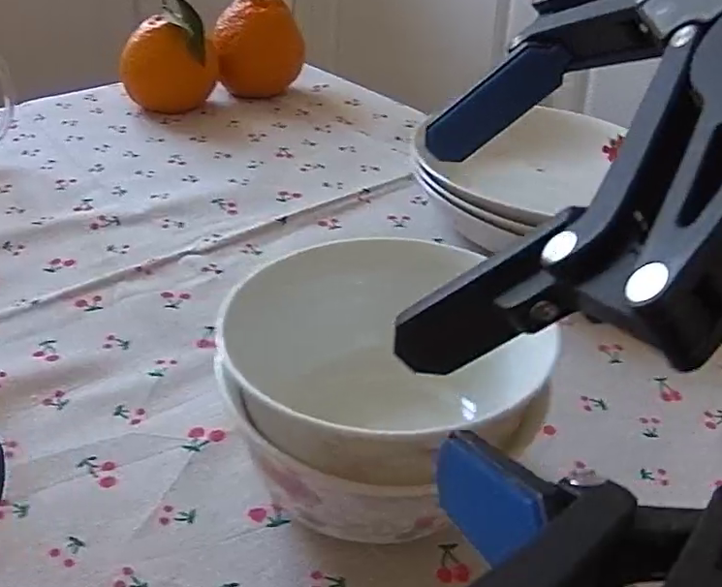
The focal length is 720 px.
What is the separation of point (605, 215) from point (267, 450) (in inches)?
4.51

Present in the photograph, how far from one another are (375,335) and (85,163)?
0.293 meters

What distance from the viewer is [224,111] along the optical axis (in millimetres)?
565

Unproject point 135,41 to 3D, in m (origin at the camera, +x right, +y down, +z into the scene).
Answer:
(-0.171, -0.198, 0.519)

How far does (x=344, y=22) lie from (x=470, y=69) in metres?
0.336

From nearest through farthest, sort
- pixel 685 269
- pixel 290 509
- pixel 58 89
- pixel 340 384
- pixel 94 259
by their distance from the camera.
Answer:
pixel 685 269 < pixel 290 509 < pixel 340 384 < pixel 94 259 < pixel 58 89

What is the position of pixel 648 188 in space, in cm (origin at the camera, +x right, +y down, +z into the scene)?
(5.9, -2.0, 13.7)

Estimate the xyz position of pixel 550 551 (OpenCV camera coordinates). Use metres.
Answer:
(0.024, 0.031, 0.083)

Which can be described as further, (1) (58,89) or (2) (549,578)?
(1) (58,89)

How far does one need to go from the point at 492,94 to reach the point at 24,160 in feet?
1.185

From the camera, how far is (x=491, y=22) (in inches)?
44.46

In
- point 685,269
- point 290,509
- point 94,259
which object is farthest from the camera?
point 94,259

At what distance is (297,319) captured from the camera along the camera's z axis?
257mm

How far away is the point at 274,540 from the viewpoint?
237mm

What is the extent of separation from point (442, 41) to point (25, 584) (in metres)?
1.188

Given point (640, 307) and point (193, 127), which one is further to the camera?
point (193, 127)

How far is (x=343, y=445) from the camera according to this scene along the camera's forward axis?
187mm

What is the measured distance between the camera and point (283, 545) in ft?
0.772

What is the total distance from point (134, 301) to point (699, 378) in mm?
283

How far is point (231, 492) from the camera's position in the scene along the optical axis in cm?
25.2

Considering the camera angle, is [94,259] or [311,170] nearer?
[94,259]

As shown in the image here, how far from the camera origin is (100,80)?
1.257 meters

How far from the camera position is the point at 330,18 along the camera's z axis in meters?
1.419
